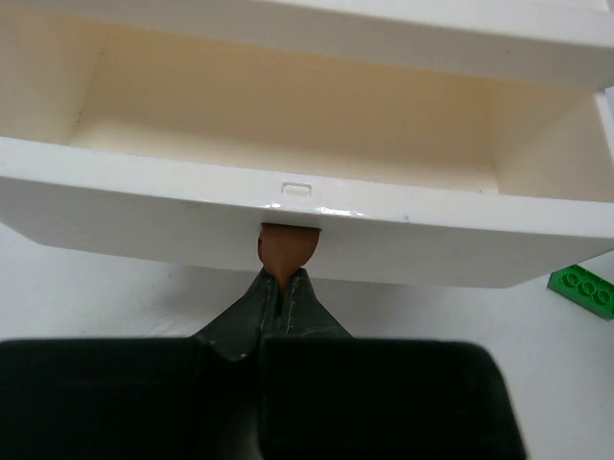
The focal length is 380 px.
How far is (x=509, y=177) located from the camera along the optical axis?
193 mm

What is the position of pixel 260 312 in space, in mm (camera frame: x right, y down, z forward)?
(-10, 20, 96)

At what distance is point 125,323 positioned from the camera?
1.034ft

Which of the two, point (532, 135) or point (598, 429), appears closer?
point (532, 135)

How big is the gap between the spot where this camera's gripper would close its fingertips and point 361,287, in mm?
210

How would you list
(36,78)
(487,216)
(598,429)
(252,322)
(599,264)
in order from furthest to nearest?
(599,264), (598,429), (36,78), (487,216), (252,322)

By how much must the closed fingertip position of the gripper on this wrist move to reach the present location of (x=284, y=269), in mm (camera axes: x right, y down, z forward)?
(0, -5, -23)

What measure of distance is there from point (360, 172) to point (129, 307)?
0.771 feet

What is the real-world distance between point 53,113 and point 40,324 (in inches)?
8.38

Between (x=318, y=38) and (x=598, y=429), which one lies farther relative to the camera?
(x=598, y=429)

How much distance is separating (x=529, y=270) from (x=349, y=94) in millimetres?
127

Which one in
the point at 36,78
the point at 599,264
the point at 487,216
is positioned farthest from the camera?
the point at 599,264

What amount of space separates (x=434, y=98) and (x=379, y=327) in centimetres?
20.2

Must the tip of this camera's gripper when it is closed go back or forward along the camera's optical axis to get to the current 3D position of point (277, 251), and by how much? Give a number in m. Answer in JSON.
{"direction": "back", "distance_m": 0.024}

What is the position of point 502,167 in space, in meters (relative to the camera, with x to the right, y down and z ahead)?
(0.108, -0.035, 0.199)

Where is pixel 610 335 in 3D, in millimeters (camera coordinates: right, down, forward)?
(294, 97, 353)

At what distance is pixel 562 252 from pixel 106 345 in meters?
0.148

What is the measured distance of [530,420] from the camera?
319 mm

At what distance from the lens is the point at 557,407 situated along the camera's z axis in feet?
1.065

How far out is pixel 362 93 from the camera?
0.210 m

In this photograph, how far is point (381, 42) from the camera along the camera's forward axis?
0.435 feet

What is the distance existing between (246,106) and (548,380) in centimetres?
34.6

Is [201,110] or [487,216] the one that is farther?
[201,110]

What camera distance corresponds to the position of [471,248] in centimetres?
13.3

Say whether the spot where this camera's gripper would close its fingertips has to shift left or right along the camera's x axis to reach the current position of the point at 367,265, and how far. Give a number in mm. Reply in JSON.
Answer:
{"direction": "right", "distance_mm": 34}

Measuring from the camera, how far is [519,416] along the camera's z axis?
319 millimetres

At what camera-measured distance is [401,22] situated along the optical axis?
125 millimetres
